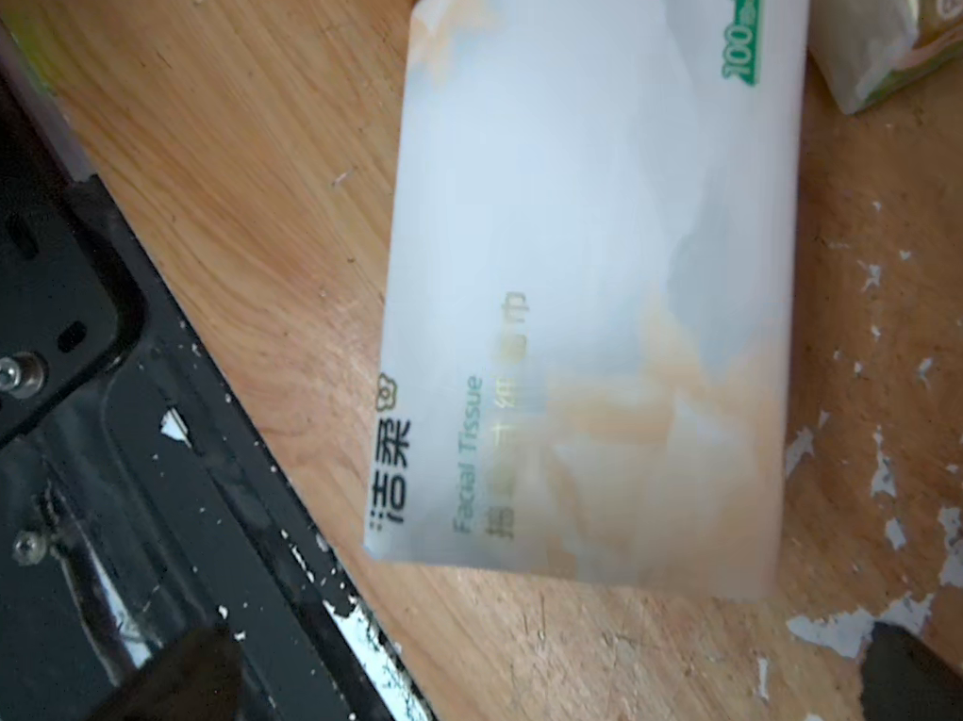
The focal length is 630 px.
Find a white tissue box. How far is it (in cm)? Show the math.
Pixel: (586, 327)
Endpoints: (392, 231), (791, 263)
Size in the image = √((791 − 392)² + (263 − 231)²) = 400 px
True size ≈ 8.4 cm
Distance = focal length × true size / size in the image = 630 × 8.4 / 400 = 13.2 cm
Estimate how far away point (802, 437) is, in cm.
17.6
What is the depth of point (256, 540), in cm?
19.6
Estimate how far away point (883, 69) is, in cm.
14.9
